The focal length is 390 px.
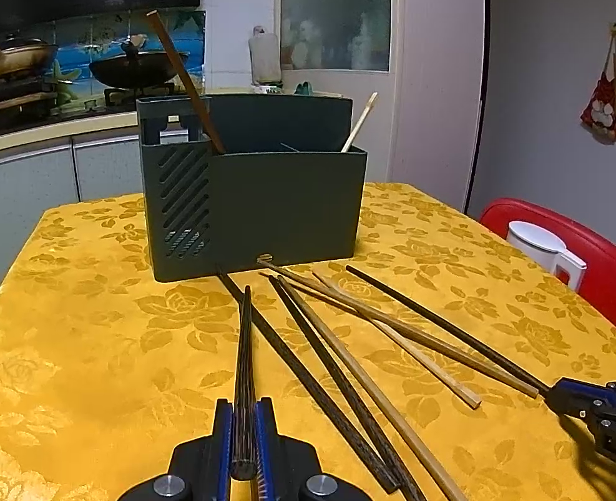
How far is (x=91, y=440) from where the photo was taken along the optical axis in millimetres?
170

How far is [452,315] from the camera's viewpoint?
33.5 centimetres

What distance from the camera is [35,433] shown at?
164mm

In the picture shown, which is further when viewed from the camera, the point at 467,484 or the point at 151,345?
the point at 151,345

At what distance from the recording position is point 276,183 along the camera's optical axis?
1.114ft

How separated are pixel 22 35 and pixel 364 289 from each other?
1558 millimetres

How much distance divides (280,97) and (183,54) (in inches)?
36.57

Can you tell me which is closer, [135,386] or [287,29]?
[135,386]

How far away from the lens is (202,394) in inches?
8.53

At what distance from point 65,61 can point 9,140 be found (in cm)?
61.6

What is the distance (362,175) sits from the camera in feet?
1.235

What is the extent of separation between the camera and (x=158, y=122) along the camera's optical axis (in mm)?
278

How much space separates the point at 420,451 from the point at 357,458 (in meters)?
0.037

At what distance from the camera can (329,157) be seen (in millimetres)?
351

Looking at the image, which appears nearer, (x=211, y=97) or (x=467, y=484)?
(x=467, y=484)

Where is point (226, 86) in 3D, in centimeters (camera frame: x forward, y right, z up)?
(148.1, -30.5, 69.3)

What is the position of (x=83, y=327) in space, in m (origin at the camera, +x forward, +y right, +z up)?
(0.260, -0.174, -0.056)

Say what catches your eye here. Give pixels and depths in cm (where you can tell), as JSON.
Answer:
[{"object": "dark chopstick", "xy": [244, 353]}, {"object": "yellow table", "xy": [52, 378], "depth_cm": 20.6}, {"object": "dark green utensil holder", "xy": [252, 191], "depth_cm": 33.4}]
